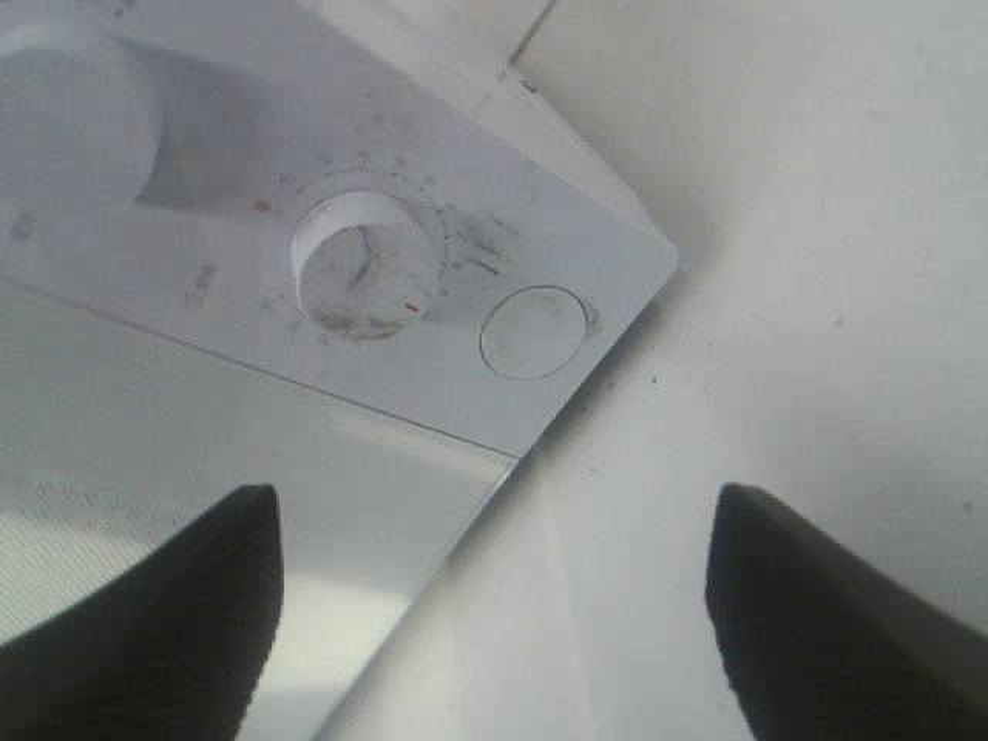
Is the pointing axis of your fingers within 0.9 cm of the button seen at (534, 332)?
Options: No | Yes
No
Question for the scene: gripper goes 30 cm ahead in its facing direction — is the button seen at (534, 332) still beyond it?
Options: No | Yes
No
